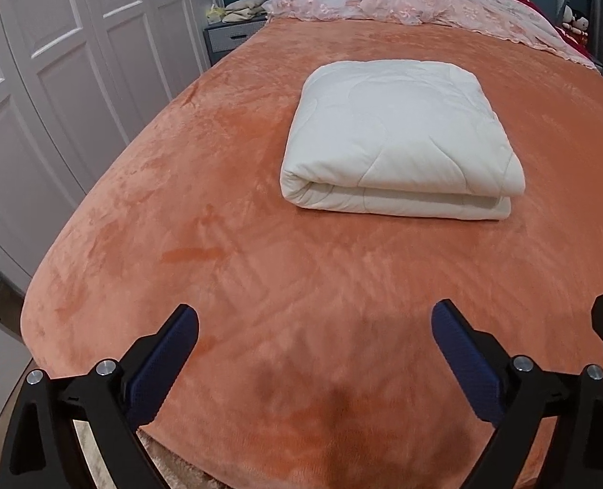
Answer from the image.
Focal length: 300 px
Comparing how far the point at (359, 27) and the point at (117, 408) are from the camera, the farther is the point at (359, 27).
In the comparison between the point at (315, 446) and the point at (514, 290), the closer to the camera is the point at (315, 446).
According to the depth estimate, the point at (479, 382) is 7 cm from the camera.
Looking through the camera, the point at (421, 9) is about 91 cm away.
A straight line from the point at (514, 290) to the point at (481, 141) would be 16 cm long.
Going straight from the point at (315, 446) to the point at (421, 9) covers 147 cm.
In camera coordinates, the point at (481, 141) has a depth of 24 cm.
